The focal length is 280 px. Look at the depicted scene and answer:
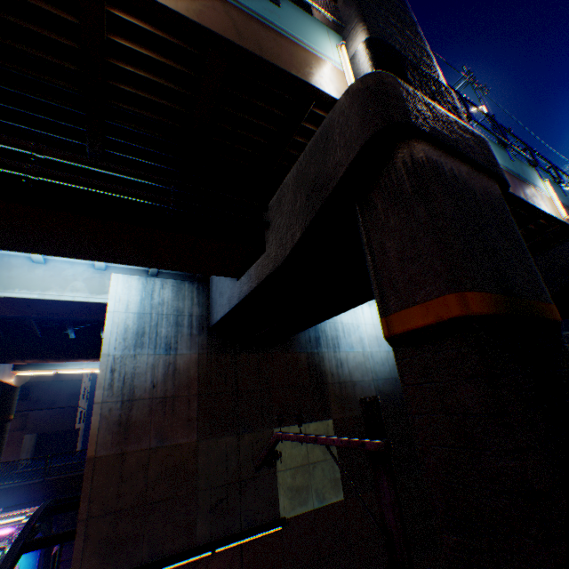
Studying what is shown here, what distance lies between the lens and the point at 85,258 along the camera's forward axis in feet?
23.9

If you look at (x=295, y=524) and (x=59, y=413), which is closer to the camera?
(x=295, y=524)

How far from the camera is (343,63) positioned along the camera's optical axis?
6.19 m

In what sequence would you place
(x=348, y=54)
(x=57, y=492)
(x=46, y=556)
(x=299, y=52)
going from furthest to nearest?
(x=57, y=492) > (x=46, y=556) > (x=348, y=54) > (x=299, y=52)

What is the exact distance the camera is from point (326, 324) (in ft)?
48.5

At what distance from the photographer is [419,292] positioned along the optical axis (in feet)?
13.7

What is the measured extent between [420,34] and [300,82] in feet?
18.5

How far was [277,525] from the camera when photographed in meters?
8.58

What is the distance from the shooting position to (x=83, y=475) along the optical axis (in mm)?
16875

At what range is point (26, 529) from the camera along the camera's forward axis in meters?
8.77

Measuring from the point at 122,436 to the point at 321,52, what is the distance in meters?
11.7

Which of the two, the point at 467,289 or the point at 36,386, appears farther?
the point at 36,386

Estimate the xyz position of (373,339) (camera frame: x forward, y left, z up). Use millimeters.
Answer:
(16078, -5050, -3090)

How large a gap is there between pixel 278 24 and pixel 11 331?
2150 cm

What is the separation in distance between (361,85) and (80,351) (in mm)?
21267

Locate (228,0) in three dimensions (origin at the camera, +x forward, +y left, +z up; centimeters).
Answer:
(494, 96, 493)

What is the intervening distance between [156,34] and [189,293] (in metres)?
8.69

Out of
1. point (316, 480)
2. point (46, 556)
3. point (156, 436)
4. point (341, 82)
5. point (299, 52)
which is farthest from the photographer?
point (46, 556)

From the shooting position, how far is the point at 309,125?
6387 millimetres

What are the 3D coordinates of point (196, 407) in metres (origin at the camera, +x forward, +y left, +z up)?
(10.34, 3.18, -4.48)

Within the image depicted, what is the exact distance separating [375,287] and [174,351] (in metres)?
8.46

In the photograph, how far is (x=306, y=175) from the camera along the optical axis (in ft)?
20.6

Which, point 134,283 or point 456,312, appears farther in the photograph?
point 134,283
